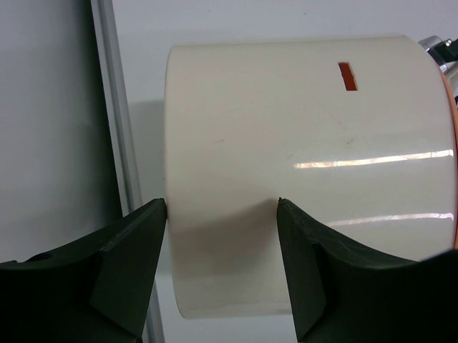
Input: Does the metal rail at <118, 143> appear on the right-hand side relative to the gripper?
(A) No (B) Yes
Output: A
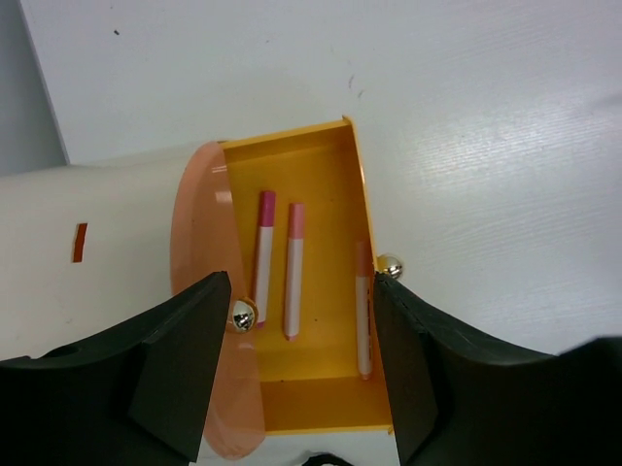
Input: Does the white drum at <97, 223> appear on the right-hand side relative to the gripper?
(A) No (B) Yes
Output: A
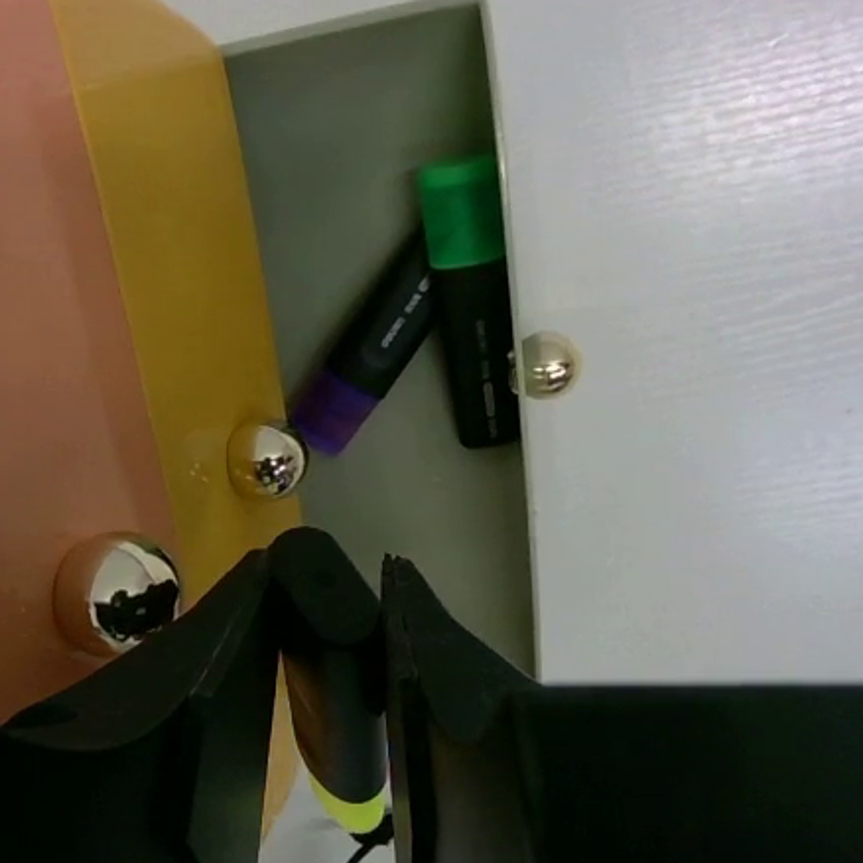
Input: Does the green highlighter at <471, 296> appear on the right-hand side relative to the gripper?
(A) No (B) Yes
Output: B
